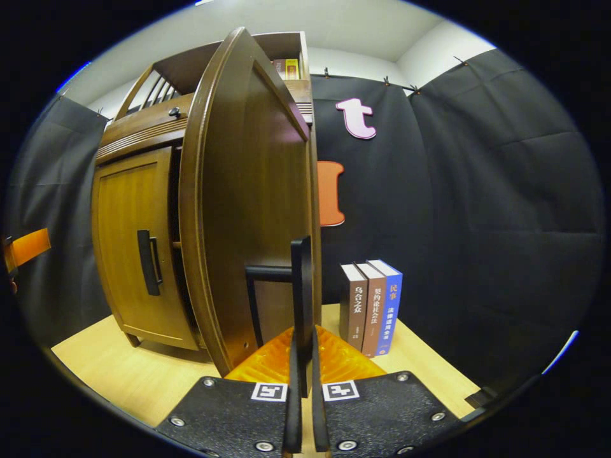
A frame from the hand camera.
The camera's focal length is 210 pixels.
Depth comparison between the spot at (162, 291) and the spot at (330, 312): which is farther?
spot at (330, 312)
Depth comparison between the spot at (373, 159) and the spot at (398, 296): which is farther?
spot at (373, 159)
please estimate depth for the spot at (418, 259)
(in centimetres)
91
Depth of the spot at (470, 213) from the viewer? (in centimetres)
74
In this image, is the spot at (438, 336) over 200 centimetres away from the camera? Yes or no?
No.
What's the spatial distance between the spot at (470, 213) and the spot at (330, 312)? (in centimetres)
85
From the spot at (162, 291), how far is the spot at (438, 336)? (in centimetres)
130
